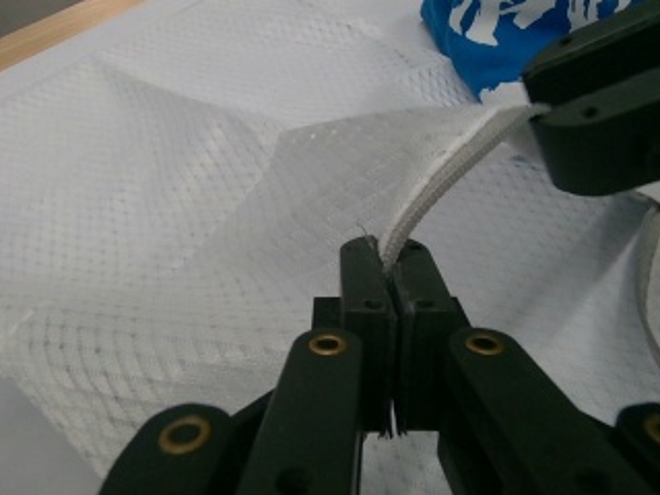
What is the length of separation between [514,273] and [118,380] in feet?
0.509

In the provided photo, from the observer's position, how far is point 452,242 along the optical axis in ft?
0.619

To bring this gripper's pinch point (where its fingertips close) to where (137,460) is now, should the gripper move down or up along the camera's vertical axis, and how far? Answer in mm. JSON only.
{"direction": "down", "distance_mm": 19}

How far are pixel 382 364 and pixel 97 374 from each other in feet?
0.424

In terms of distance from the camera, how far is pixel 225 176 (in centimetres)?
21.8

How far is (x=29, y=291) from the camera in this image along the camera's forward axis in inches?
7.40

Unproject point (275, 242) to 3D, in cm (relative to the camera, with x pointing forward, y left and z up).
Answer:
(18.9, 2.3, 0.2)

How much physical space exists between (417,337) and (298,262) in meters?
0.113

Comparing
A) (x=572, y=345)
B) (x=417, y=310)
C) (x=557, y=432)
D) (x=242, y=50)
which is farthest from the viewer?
(x=242, y=50)

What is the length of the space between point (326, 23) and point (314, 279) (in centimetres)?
20.2

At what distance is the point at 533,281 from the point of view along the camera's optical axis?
0.572 feet

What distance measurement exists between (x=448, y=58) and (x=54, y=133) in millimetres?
230

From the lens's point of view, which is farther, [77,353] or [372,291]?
[77,353]

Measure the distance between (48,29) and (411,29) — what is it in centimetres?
28.2

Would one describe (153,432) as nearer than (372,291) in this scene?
Yes

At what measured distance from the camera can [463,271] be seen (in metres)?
0.180

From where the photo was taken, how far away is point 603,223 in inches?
7.38

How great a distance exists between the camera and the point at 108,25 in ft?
1.063

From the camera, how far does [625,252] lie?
17.9cm

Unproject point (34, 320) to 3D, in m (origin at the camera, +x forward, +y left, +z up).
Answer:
(0.176, 0.117, -0.029)

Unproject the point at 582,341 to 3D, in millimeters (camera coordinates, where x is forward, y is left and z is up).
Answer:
(160, -92, -34)

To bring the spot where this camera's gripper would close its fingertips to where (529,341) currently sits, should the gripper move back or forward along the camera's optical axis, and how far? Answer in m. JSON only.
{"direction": "forward", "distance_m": 0.049}

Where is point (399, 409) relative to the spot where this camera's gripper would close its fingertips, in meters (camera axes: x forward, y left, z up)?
(-0.035, -0.001, -0.022)

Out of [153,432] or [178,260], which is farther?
[178,260]

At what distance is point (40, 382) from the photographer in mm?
163

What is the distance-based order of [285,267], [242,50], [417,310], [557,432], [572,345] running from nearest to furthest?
1. [557,432]
2. [417,310]
3. [572,345]
4. [285,267]
5. [242,50]

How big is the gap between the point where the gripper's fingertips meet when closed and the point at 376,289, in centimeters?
3.1
